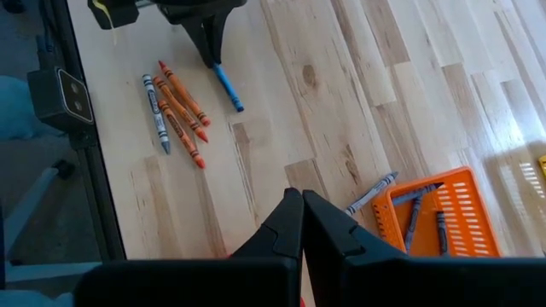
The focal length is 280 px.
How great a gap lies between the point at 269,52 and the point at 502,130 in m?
0.351

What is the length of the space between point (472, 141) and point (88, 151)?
47.6 cm

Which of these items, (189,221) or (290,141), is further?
(290,141)

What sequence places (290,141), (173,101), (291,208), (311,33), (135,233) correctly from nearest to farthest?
(291,208), (135,233), (173,101), (290,141), (311,33)

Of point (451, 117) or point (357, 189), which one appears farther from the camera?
point (451, 117)

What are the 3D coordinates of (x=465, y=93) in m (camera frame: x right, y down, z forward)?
(0.267, -0.087, 0.394)

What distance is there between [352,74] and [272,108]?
12.0cm

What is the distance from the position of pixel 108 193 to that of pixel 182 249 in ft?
0.314

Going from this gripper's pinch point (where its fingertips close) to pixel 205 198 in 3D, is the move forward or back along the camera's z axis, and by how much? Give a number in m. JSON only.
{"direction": "forward", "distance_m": 0.192}

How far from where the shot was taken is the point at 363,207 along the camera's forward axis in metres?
0.334

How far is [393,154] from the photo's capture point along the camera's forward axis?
35.4 centimetres

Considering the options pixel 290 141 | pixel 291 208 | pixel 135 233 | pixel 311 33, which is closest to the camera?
pixel 291 208

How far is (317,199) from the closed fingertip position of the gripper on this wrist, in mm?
15

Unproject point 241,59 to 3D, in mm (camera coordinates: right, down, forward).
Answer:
(-46, -115, 337)

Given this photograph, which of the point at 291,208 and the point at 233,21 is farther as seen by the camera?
the point at 233,21

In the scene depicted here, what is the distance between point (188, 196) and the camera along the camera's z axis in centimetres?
29.8

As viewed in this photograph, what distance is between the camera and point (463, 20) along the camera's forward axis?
16.47 inches

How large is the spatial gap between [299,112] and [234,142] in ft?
0.288

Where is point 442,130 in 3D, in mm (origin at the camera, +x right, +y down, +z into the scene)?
(223, -33, 375)

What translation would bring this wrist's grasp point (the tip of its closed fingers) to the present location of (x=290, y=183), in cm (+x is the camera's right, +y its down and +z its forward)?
(0.3, 1.6, 21.3)

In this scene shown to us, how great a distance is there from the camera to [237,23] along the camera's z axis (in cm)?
34.4

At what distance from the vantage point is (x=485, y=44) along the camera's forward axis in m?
0.418

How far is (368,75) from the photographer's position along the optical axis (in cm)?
36.8

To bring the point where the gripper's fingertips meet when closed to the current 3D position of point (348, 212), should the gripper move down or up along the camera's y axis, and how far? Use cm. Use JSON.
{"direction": "down", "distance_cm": 5.0}

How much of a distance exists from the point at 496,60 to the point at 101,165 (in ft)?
1.813

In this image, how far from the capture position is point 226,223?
300mm

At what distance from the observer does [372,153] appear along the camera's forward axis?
349mm
